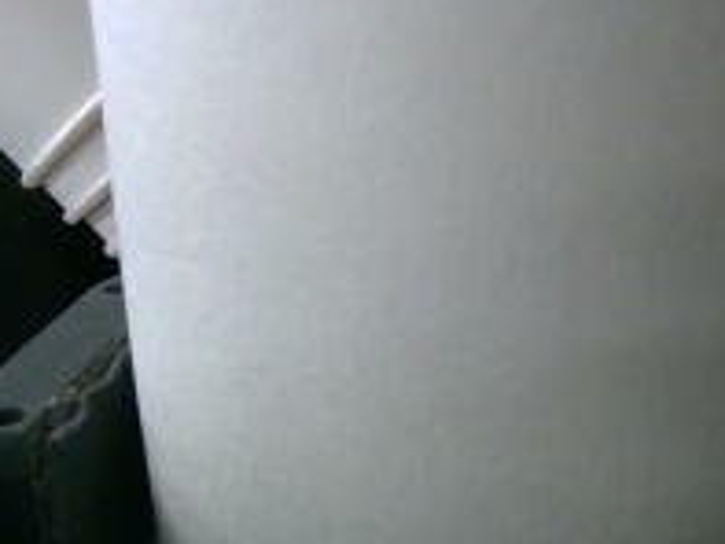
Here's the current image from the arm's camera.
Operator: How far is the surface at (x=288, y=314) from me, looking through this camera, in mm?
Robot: Approximately 56 mm.
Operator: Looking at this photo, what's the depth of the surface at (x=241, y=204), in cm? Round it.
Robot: The depth is 5 cm.
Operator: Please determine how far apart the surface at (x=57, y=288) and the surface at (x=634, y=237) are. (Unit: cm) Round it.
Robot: roughly 144 cm
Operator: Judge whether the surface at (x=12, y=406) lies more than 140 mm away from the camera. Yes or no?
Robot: No
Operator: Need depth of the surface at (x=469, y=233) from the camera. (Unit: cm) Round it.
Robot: 5 cm or so.
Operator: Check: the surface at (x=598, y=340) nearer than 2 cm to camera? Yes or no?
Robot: No
